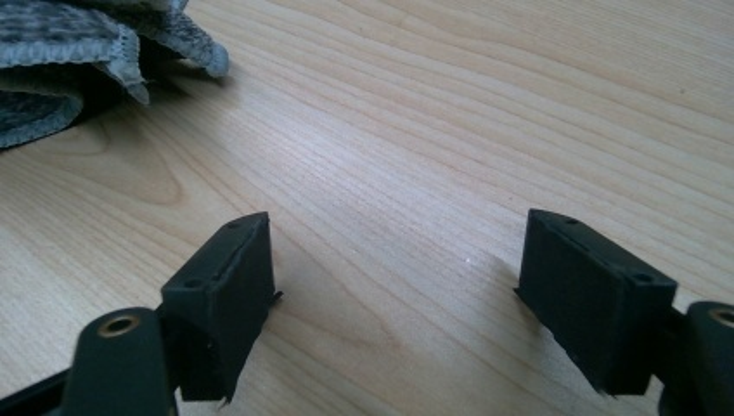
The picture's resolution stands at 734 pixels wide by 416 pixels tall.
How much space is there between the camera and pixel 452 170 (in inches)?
5.01

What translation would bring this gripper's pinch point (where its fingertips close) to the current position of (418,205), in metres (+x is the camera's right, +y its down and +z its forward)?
(0.008, -0.007, 0.008)

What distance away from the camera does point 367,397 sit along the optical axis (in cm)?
9.3

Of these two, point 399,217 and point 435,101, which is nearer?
point 399,217

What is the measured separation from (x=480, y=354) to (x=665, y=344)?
45mm

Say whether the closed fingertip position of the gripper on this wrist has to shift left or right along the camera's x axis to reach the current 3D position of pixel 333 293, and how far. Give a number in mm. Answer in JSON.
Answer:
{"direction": "left", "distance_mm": 18}

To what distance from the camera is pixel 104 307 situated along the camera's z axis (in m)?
0.104

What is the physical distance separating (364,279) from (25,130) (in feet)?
0.430

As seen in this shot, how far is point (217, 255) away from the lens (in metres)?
0.070

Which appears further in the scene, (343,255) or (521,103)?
(521,103)

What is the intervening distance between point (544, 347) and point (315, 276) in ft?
0.213

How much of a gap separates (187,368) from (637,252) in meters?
0.124

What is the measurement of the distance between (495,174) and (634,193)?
45 millimetres

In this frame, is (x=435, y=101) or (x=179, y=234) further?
(x=435, y=101)

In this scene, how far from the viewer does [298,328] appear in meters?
0.101

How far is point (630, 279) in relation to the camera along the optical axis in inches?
2.37

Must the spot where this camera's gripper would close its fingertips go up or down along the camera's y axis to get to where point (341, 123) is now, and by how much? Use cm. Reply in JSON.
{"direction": "up", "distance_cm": 3.7}

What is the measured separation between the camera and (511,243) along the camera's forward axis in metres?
0.114

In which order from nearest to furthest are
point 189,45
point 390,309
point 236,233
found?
point 236,233
point 390,309
point 189,45

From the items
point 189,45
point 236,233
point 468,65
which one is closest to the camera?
point 236,233

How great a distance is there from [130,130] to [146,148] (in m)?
0.011

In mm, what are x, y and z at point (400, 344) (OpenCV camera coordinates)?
(9, 36, 100)

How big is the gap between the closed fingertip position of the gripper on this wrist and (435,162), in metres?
0.031

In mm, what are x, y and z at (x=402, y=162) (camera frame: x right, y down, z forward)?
(12, -16, 129)

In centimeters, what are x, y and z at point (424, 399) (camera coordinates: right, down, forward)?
(1.5, 4.8, 9.3)

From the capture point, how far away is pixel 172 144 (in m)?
0.133

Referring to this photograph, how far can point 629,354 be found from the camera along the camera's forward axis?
0.208ft
